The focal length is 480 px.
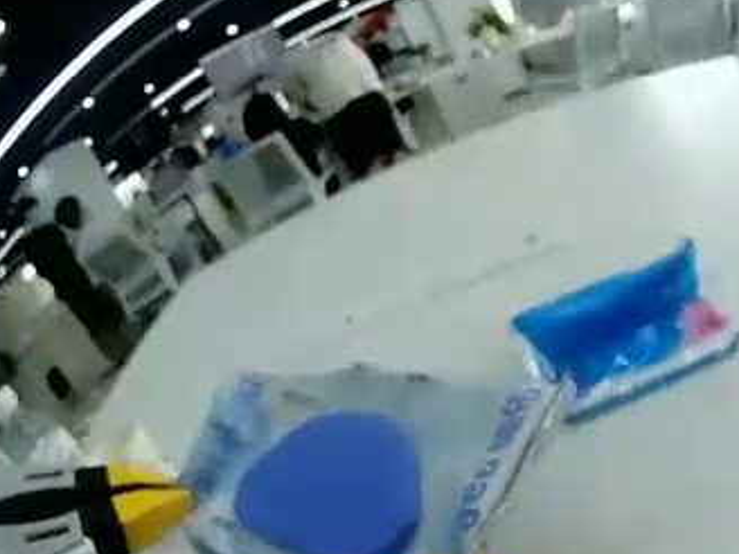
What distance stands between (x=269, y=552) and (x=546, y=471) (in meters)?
0.147

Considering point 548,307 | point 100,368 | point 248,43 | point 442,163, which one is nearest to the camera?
point 548,307

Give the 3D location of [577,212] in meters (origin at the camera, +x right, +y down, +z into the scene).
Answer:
(0.207, -0.071, 0.451)

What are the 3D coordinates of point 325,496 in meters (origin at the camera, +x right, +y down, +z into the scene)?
(-0.021, 0.089, 0.183)

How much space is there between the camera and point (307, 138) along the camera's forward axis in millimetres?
2401

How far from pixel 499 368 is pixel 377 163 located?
8.087 feet

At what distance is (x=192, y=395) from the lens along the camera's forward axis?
53.5 centimetres

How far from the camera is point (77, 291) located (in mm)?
2941

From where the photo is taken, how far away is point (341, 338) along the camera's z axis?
0.459 metres

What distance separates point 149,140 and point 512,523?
140.42 inches

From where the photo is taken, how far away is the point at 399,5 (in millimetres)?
5176

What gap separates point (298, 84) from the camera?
245.8 cm

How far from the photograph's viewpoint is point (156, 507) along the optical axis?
0.689 feet

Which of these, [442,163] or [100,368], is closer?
[442,163]

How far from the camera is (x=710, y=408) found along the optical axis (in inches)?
7.68

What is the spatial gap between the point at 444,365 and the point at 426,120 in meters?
2.919

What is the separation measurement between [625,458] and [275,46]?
332.2cm

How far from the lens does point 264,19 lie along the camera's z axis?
17.949ft

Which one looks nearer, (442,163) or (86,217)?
(442,163)

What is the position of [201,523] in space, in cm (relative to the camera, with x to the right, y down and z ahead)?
(-9.3, 12.2, 21.5)

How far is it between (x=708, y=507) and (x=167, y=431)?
0.514m

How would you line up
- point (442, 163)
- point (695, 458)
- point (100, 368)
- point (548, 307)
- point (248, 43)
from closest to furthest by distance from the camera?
point (695, 458)
point (548, 307)
point (442, 163)
point (248, 43)
point (100, 368)

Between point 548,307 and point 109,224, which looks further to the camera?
point 109,224
